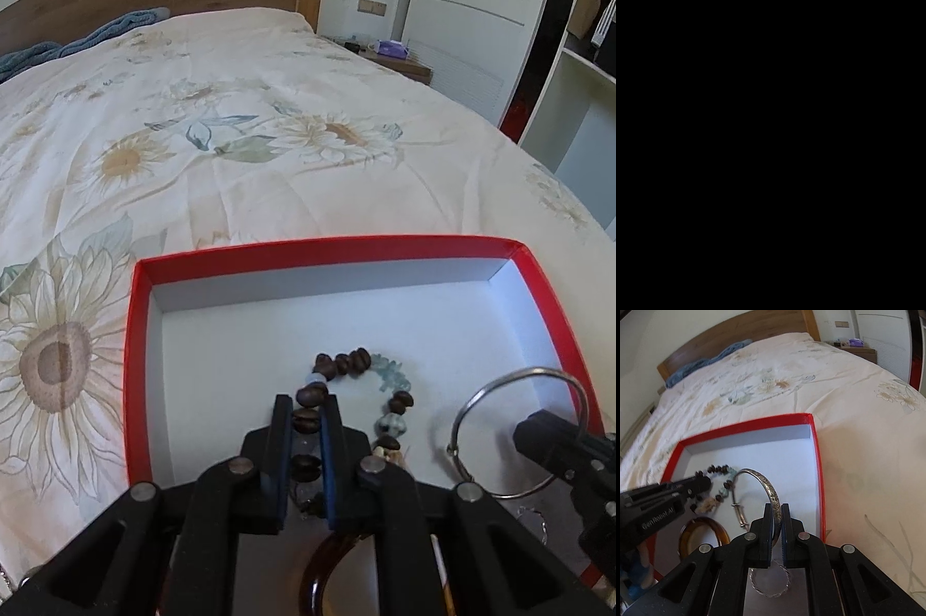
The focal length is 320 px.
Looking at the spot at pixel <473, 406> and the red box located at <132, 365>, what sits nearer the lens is the red box located at <132, 365>.
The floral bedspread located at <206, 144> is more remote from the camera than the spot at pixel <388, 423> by 12.0cm.
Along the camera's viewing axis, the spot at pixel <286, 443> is 9.1cm out.
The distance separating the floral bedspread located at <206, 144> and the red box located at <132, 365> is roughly 22.5cm.
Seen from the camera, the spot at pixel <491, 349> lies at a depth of 15.8cm.
